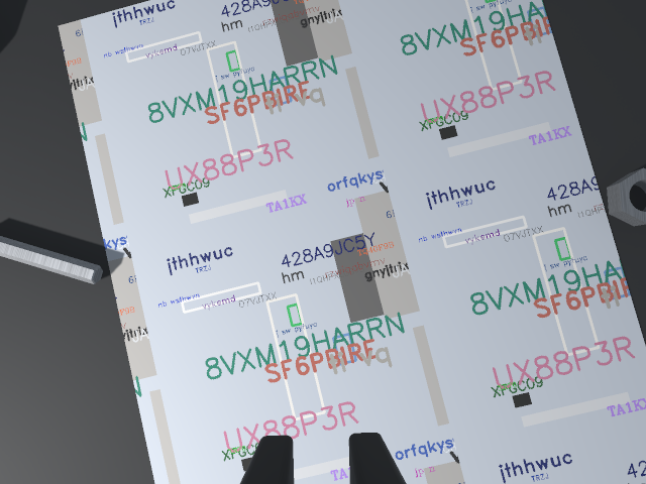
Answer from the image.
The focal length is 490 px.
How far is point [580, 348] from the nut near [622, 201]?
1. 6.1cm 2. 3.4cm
1
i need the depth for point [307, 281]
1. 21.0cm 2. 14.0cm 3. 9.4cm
1
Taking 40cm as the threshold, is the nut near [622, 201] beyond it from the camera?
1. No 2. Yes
1
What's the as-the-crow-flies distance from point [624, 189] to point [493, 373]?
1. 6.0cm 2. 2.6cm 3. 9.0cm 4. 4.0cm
3
